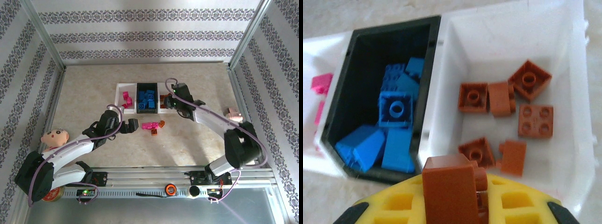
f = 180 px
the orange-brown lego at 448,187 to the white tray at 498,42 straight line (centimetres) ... 18.1
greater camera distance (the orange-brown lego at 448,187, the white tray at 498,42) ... white tray
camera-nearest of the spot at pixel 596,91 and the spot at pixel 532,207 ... spot at pixel 532,207
